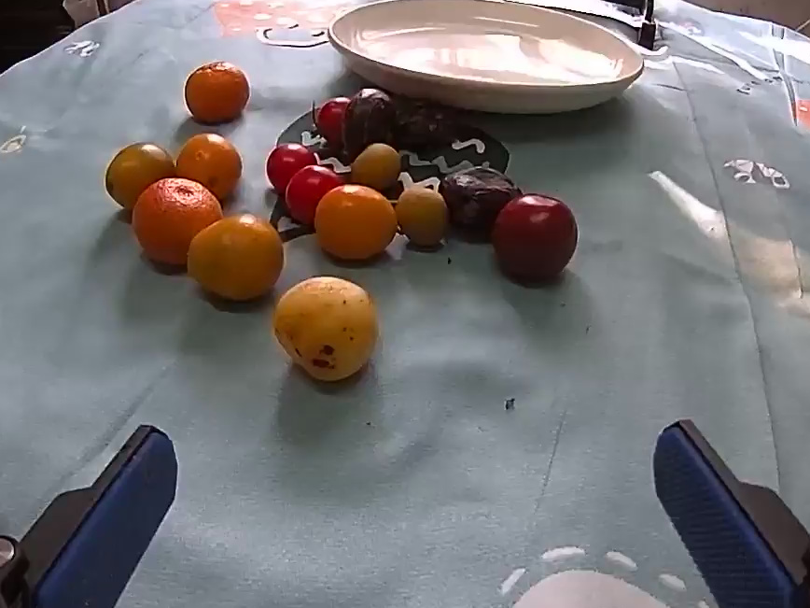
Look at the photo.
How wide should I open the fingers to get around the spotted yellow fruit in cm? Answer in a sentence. I'd estimate 3.9 cm.
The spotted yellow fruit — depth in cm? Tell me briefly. Roughly 19.9 cm.
